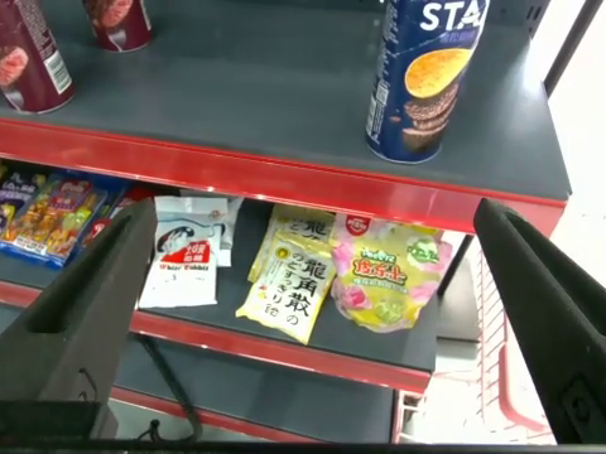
Answer this for the image: the surface at [63, 300] closer to the camera than the surface at [27, 196]?
yes
